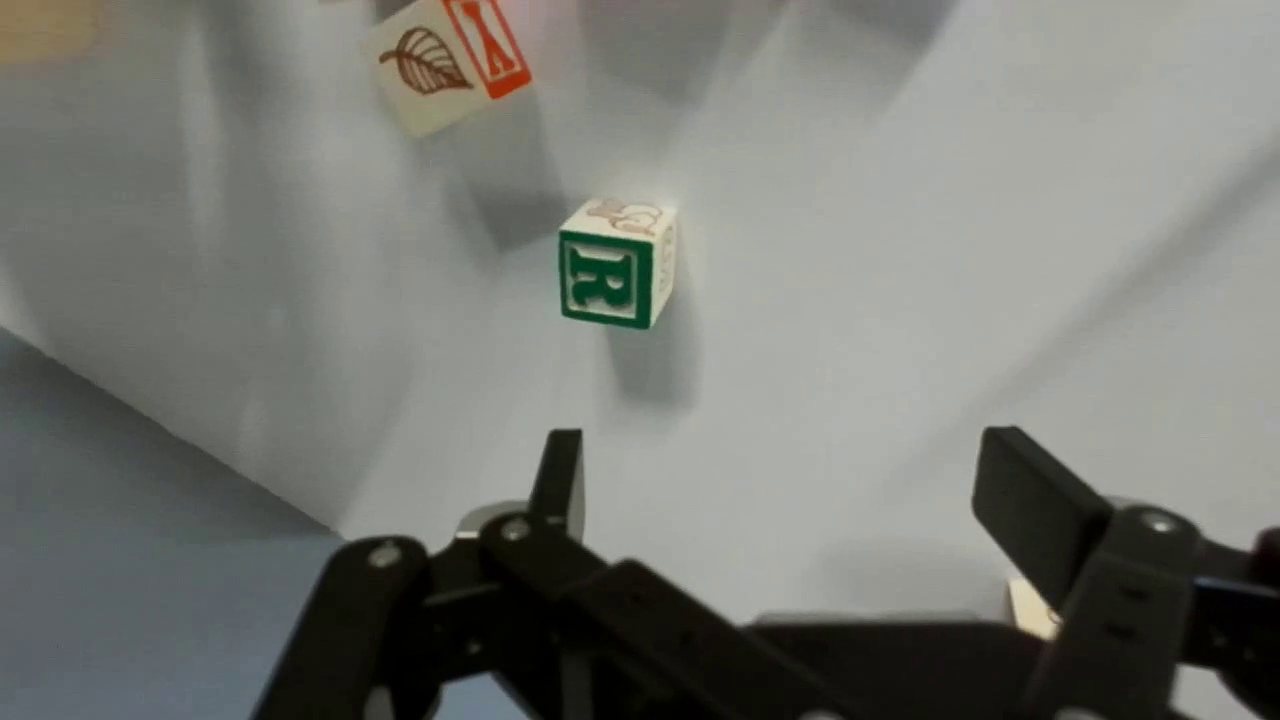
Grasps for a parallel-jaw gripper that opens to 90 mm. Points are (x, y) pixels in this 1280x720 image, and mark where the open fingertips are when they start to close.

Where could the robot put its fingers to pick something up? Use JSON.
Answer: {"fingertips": [[551, 302], [716, 171]]}

